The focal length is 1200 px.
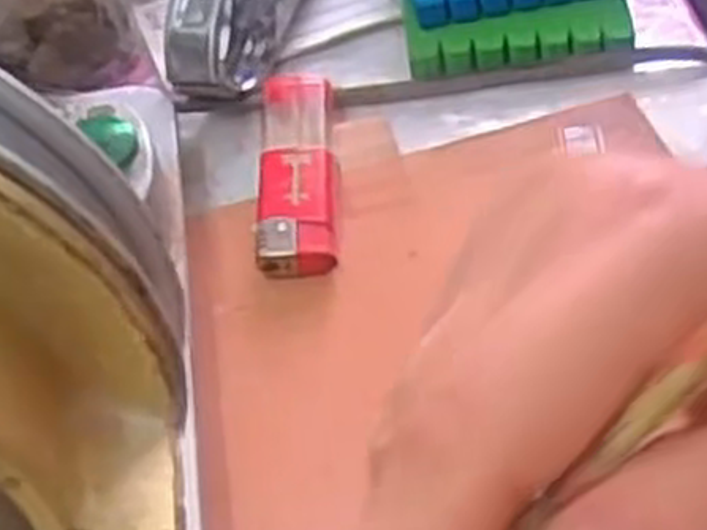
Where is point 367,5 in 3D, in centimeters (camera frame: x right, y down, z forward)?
(0.6, -9.7, 45.6)

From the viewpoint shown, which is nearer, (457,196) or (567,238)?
(567,238)

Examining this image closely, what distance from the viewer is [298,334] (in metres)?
0.354

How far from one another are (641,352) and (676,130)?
0.823ft

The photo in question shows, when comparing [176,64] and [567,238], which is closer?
[567,238]

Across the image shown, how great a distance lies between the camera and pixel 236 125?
42.6 centimetres

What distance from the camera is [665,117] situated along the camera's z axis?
397 mm

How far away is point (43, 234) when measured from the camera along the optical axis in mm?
148

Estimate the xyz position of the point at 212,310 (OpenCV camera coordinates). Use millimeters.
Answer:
(-39, 13, 361)

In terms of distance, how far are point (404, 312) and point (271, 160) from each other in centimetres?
7.1

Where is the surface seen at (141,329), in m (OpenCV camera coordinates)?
(-0.026, 0.008, 0.162)

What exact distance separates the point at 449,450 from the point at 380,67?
310 millimetres

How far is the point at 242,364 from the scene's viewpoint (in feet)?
1.140

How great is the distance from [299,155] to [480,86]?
0.073 meters

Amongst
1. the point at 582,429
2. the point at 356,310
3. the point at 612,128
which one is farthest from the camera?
the point at 612,128

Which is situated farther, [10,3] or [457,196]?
[10,3]

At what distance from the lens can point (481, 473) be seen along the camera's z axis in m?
0.154

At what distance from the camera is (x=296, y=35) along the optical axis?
1.478 ft

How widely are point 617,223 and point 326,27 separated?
0.987 ft

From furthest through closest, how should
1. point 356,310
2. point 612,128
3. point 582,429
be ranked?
point 612,128
point 356,310
point 582,429

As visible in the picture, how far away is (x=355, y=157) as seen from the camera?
400mm

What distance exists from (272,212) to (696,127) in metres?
0.141

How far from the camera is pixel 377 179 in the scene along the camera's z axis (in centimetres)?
39.6
